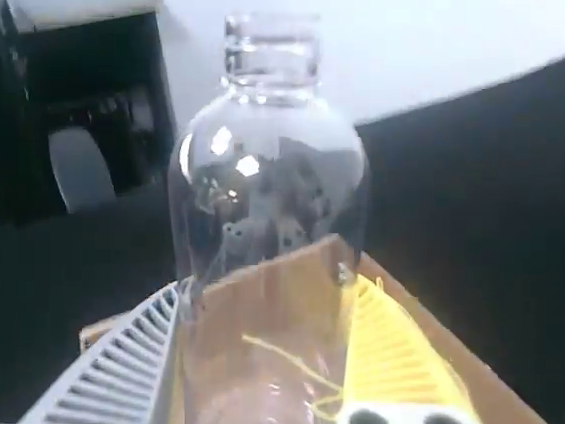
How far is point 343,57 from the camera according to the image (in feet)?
3.343

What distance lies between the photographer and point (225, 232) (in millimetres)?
95

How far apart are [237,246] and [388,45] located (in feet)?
3.000

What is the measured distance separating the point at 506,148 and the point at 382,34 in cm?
50.1

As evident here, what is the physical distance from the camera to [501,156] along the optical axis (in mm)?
494

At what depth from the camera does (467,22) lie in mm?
778

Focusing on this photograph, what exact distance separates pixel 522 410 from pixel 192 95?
1584 millimetres

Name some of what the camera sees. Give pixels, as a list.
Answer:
- clear bottle (269, 198)

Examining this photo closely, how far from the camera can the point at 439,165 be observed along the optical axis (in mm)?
484

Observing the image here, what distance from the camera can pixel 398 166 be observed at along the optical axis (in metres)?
0.487

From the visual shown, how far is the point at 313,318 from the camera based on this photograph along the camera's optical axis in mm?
102

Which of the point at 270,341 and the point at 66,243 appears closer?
the point at 270,341

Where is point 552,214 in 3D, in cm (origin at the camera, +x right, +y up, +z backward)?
(23.2, -0.2, -40.4)

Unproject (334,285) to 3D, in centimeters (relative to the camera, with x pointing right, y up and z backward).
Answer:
(1.2, -1.6, -10.2)

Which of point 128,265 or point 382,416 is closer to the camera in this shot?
point 382,416

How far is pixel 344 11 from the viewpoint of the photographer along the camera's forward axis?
975mm

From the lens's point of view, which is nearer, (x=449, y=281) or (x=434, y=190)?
(x=449, y=281)

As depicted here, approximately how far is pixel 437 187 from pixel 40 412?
424 millimetres
